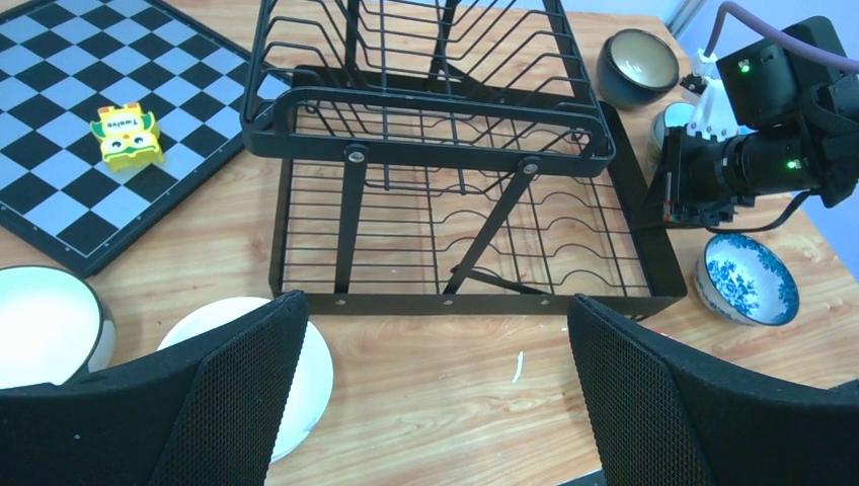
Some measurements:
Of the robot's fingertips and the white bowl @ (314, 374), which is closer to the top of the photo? The robot's fingertips.
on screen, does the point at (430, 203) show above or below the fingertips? Above.
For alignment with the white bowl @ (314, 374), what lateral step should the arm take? Left by 3.6 in.
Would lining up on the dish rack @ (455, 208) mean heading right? Yes.
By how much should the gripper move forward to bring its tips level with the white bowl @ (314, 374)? Approximately 2.1 in.
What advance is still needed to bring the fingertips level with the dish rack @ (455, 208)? Approximately 11.4 in.
